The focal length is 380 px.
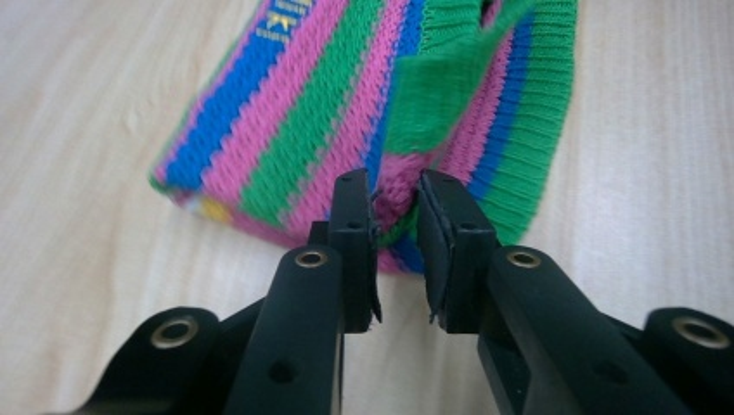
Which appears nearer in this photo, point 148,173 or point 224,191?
point 224,191

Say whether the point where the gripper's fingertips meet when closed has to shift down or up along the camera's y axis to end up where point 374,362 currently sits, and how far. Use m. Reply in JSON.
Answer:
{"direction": "down", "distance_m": 0.051}

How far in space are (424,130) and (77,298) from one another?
15.7 centimetres

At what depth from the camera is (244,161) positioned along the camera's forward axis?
0.146 meters

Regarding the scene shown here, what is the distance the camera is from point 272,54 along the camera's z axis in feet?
0.534

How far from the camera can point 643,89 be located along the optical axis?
0.512ft

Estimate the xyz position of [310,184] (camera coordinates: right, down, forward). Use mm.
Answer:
(-21, -9, 139)

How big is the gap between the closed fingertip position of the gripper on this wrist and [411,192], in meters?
0.008

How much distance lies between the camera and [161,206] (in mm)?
167

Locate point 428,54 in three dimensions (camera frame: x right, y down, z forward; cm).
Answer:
(2.4, -6.0, 14.6)

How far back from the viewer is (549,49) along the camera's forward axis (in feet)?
0.517

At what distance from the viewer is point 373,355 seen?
130 mm

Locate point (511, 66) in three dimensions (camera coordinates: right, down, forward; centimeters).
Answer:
(6.1, -5.9, 15.7)

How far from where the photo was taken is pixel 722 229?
0.425 feet

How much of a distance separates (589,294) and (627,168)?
0.175 ft

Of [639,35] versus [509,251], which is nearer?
[509,251]

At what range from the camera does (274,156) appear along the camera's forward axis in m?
0.147

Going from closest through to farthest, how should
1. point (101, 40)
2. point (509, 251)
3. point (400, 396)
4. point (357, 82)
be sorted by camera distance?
point (509, 251) < point (400, 396) < point (357, 82) < point (101, 40)

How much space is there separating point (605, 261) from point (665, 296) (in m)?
0.020

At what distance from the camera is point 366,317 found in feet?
0.270

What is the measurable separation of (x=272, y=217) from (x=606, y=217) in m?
0.122

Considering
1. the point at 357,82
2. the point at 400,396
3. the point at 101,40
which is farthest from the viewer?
the point at 101,40

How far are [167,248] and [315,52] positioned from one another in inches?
4.13

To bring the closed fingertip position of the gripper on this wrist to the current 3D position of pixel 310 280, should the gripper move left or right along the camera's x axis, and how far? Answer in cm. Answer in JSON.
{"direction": "left", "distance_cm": 2.0}

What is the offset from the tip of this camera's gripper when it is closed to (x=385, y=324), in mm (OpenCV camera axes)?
(-3, 40, 22)

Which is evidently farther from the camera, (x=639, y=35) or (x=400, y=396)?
(x=639, y=35)

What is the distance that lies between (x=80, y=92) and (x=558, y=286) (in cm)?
24.9
